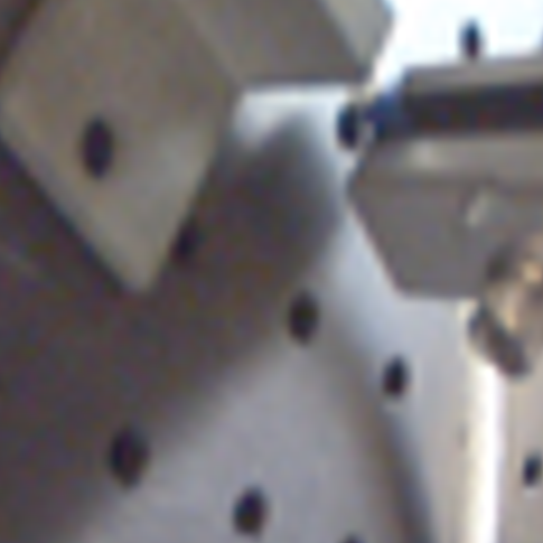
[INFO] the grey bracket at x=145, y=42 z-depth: 0.127 m
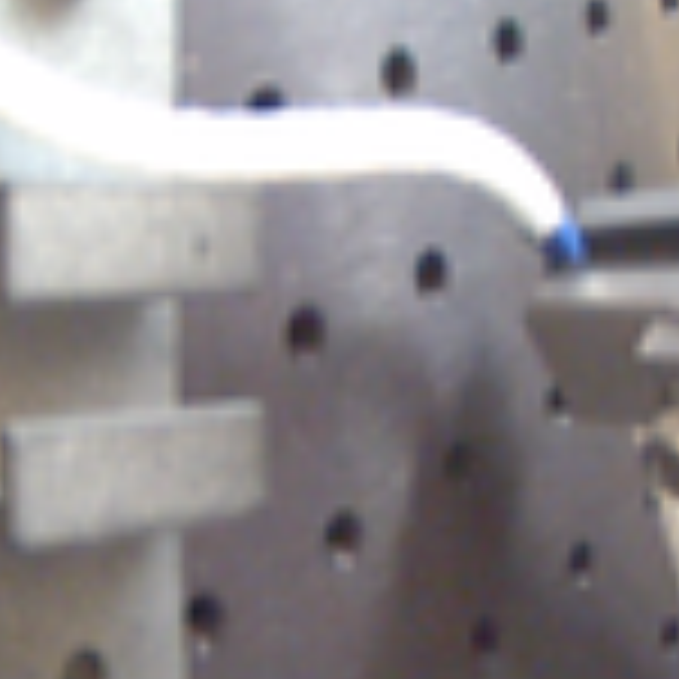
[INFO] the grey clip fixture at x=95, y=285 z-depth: 0.093 m
